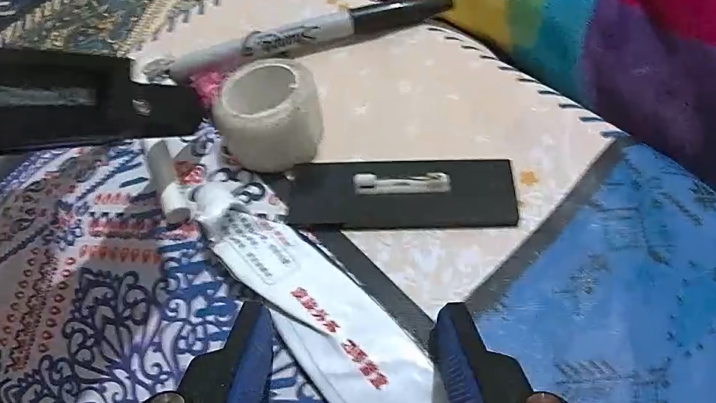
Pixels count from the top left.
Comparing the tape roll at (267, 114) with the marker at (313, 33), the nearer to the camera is the tape roll.
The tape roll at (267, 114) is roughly 35 millimetres across.
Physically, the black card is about 76 millimetres in length.
